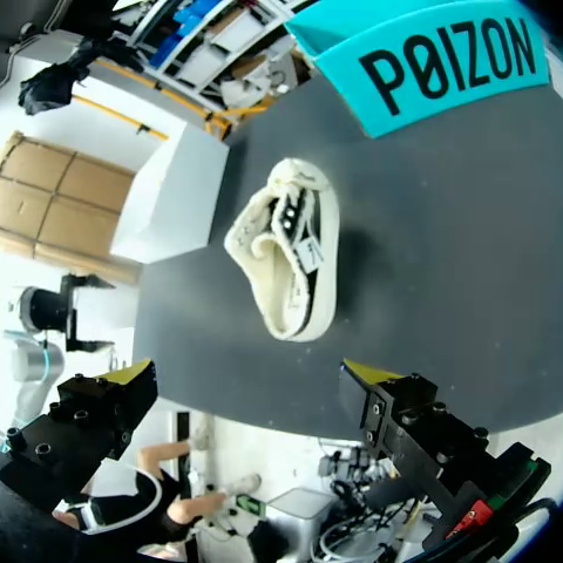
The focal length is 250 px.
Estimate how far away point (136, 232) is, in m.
0.508
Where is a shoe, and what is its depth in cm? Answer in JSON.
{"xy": [289, 252], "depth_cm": 24.7}
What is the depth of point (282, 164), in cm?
30.1
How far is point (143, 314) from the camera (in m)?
0.731
